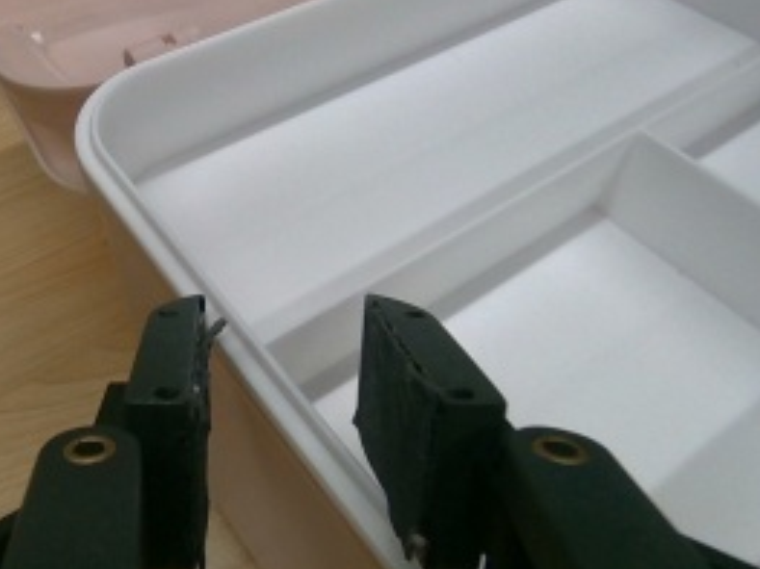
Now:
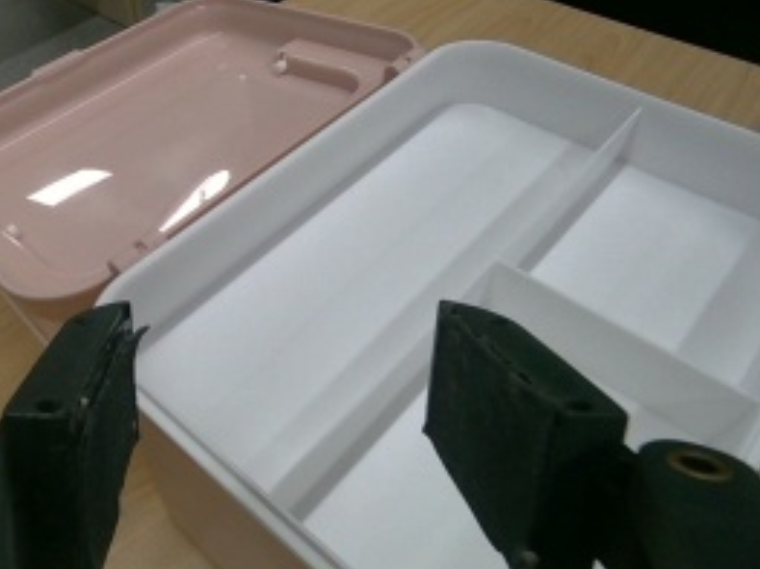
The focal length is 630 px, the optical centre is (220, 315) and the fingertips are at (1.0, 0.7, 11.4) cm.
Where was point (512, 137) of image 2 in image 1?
[678, 25]
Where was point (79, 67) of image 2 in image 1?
out of view
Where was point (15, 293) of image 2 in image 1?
[7, 79]
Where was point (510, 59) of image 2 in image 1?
out of view
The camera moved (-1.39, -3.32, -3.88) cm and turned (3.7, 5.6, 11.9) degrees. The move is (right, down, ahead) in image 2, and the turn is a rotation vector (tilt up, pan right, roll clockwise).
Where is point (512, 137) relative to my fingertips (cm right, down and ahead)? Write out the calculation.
Match in image 1: (678, 25)
Lens distortion: small
Corrected for the turn = (678, 25) rotated by (-3.7, -5.6, -11.9) degrees = (521, 14)
Parallax in y = 14 − 137 = -123 px
Pixels from centre = 14 − 315 = -301 px
Depth = (focal length × move down − pixels from centre × move ahead) / parallax = (630 × (-3.32) − (-301) × (-3.88)) / (-123) = (-2091.6 − 1167.88) / (-123) = -3259.48 / (-123) = 26.5 cm
Right of the camera ≈ 12.4 cm
Down from the camera ≈ -7.6 cm
From the fingertips = (right, down, depth) − fingertips = (12.4, -7.6, 26.5) − (1.0, 0.7, 11.4) = (11.4, -8.3, 15.1) cm
If I closed now, would that point be between the fingertips? no
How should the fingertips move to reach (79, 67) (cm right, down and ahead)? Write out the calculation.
Match in image 1: out of view, so can't triangulate
Estimated depth ≈ 32.5 cm
Right of the camera = (x − centre x) × depth / focal length = (79 − 220) × 32.5 / 630 = -7.3 cm
Down from the camera = (y − centre y) × depth / focal length = (67 − 315) × 32.5 / 630 = -12.8 cm
From the fingertips = (right, down, depth) − fingertips = (-7.3, -12.8, 32.5) − (1.0, 0.7, 11.4) = (-8.3, -13.5, 21.1) cm
If I closed now, would that point be between the fingertips? no
